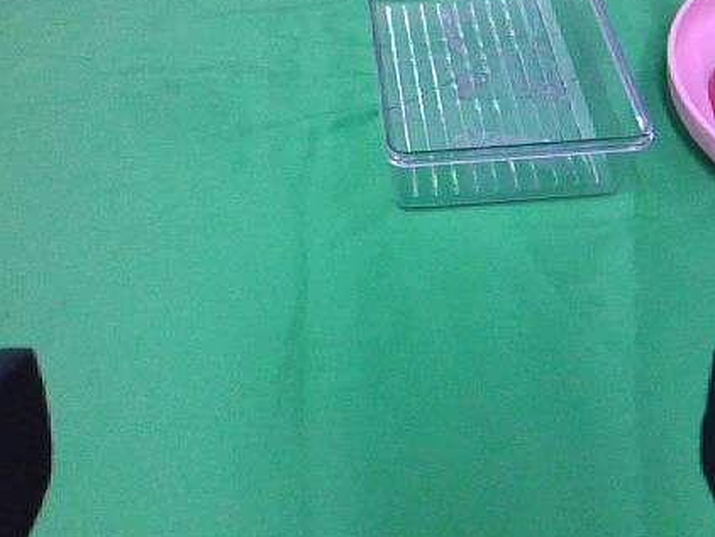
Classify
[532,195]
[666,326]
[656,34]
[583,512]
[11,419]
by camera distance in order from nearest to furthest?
1. [11,419]
2. [583,512]
3. [666,326]
4. [532,195]
5. [656,34]

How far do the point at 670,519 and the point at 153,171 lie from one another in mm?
307

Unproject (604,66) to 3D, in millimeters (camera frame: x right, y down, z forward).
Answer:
(138, -112, 456)

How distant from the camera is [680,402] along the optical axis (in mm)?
382

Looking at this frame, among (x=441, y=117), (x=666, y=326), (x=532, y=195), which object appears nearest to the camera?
(x=666, y=326)

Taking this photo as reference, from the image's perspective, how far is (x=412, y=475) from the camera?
0.37 metres

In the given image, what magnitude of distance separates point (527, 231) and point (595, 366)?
0.262 ft

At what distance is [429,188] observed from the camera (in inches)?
17.39

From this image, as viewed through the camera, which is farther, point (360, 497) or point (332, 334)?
point (332, 334)

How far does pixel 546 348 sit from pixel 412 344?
63 mm

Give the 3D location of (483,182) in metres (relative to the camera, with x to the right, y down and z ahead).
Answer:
(0.067, -0.046, 0.439)

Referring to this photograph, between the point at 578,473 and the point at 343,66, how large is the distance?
27.3cm

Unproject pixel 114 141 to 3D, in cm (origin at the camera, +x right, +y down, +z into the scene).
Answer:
(-13.9, -7.3, 47.7)

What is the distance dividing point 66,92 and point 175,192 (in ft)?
0.35

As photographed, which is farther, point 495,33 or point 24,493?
point 495,33

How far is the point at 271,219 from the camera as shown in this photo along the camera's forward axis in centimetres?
44.4

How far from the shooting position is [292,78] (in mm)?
502

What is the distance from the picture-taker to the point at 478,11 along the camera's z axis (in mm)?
532

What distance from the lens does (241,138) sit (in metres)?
0.48

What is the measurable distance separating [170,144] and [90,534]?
21.1cm

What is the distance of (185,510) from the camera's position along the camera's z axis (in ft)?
1.19

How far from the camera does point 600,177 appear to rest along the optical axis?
44.2cm

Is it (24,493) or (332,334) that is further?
(332,334)
